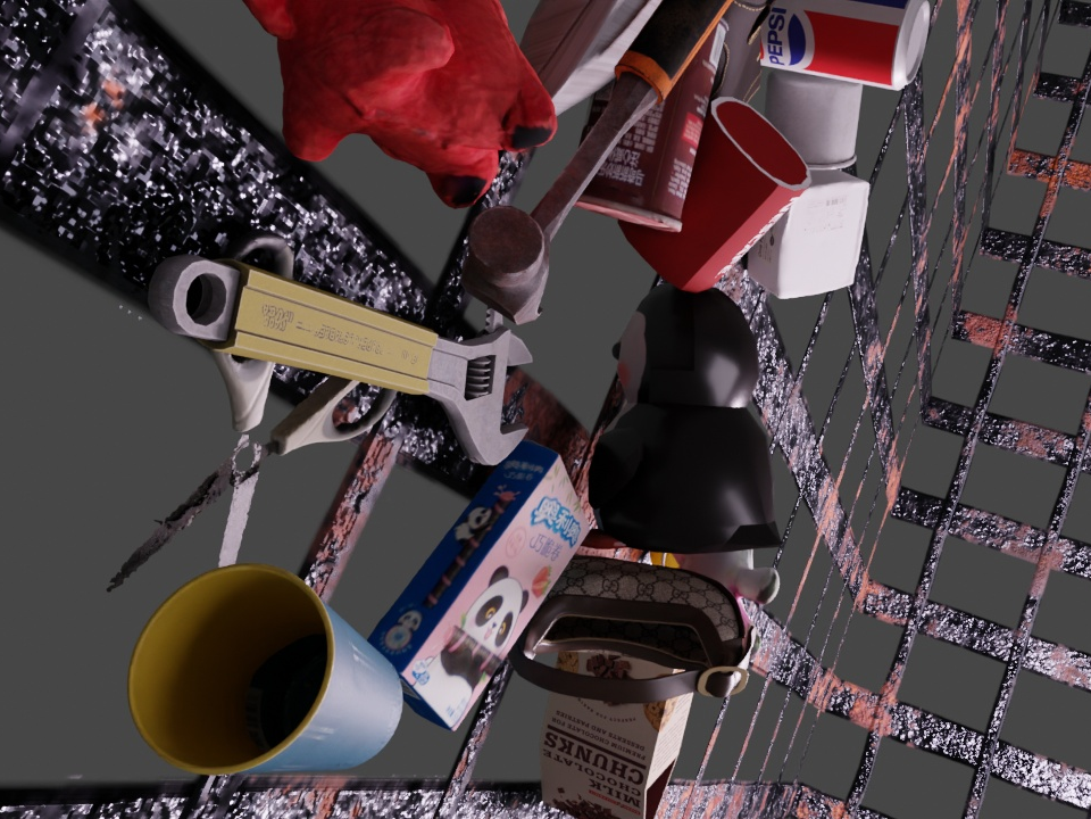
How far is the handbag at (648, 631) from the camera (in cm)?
69.4
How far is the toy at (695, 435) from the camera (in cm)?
71.5
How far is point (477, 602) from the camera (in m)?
0.60
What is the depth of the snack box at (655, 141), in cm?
60.5
